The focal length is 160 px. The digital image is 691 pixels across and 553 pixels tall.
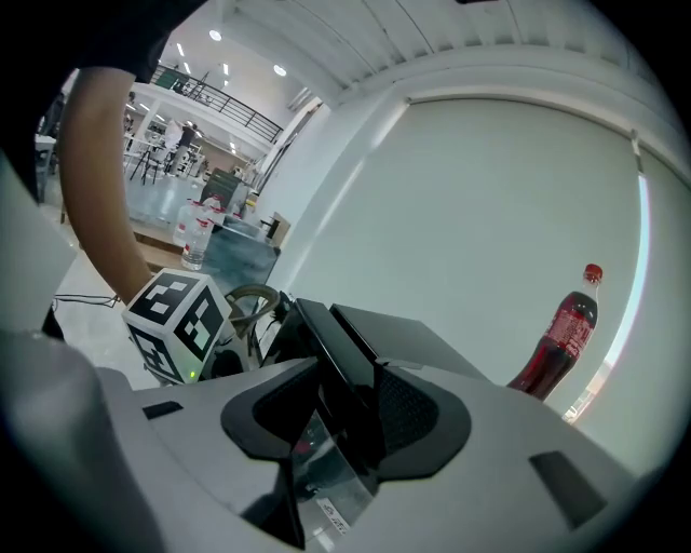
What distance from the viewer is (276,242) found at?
125.3 centimetres

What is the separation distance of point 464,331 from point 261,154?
756.6 cm

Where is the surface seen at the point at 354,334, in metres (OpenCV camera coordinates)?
(0.007, 0.051, 0.145)

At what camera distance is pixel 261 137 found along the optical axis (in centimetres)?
453.5

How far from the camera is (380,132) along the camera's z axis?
104.7 cm

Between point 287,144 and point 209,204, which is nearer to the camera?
point 209,204

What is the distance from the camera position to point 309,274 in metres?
1.227

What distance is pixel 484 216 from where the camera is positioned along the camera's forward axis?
1.732ft

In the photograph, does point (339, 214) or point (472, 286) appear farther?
point (339, 214)

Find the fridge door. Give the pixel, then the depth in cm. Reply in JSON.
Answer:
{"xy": [340, 368], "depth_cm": 10.8}

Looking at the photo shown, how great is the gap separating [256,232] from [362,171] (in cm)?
105.4

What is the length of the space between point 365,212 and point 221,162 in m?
6.571

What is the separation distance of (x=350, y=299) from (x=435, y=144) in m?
1.065

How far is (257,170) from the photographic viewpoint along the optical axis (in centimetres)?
440.7

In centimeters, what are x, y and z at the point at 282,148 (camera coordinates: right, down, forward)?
(-219.8, -440.2, 443.5)

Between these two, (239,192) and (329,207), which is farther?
(239,192)

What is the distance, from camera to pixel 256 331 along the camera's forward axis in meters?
1.166

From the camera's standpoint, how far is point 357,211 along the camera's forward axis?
3.403ft
